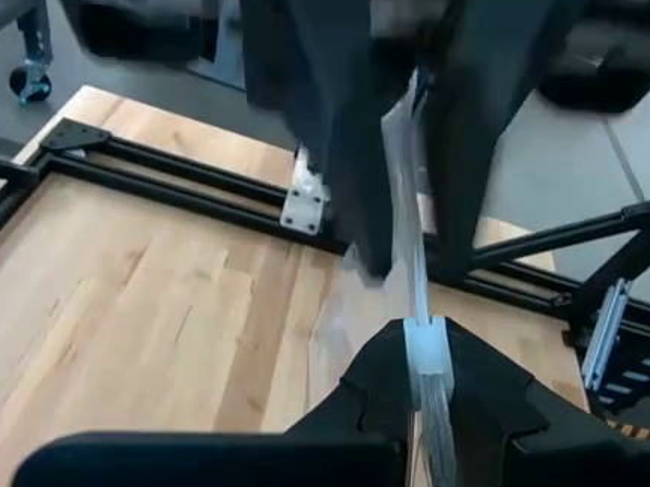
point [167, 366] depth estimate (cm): 49.5
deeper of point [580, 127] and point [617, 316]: point [580, 127]
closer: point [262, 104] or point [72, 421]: point [262, 104]
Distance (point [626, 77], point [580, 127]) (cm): 326.4
